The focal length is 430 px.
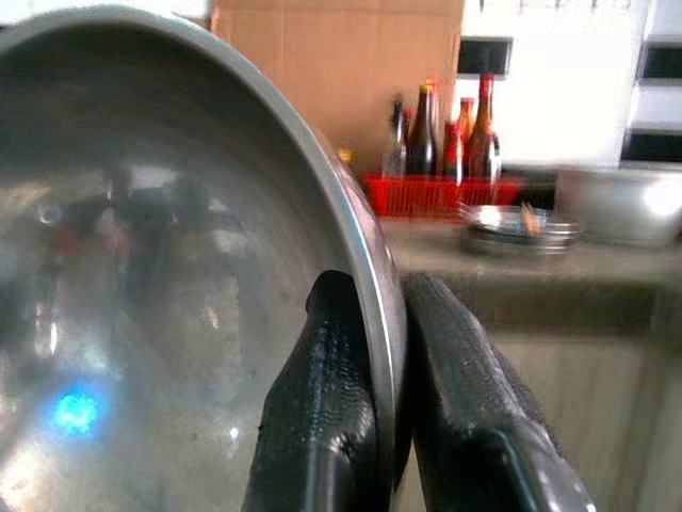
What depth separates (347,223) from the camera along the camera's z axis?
0.065 m

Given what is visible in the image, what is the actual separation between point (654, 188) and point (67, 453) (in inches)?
32.80

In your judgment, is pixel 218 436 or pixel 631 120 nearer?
pixel 218 436

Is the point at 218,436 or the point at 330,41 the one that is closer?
the point at 218,436

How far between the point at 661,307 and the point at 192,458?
0.593m

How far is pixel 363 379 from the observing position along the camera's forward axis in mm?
62

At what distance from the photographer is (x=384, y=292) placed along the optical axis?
6.5 centimetres

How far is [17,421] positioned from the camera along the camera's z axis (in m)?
0.131

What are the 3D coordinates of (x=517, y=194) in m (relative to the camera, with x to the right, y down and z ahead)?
(0.372, -0.117, 0.911)

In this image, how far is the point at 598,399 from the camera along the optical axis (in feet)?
1.857

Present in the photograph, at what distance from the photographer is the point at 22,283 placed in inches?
5.27

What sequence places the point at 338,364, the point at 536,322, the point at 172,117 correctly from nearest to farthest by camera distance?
1. the point at 338,364
2. the point at 172,117
3. the point at 536,322

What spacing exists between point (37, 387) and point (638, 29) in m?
1.295

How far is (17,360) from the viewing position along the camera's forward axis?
5.25 inches

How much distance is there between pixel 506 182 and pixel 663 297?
39.1 centimetres

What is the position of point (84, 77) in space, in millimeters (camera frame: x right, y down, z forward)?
(-63, -43, 106)

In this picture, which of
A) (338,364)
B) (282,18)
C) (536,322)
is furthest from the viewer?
(282,18)

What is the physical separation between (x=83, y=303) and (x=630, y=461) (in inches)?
27.95

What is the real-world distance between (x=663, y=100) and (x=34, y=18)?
1.296 meters

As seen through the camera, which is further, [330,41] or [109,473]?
[330,41]

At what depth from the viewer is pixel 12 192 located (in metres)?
0.130

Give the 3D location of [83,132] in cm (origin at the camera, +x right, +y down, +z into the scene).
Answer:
(-7.4, -3.4, 12.4)

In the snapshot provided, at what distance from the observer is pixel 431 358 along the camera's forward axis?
0.214 ft
